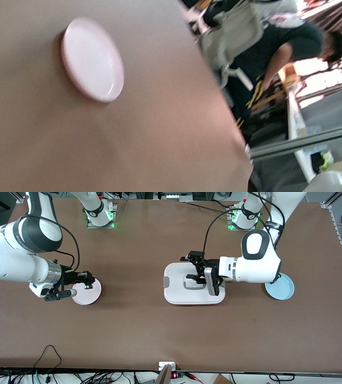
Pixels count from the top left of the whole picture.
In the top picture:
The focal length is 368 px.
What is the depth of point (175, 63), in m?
1.18
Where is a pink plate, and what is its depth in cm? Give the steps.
Location: (92, 60)
Edge pixels: (72, 21), (112, 100)
Apparent size = sqrt((112 - 72)**2 + (100 - 21)**2) = 89 px
True size ~ 18.7 cm
Distance = focal length * true size / apparent size = 368 * 18.7 / 89 = 77.3 cm
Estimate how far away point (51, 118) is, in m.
0.66
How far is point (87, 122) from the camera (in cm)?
73.5
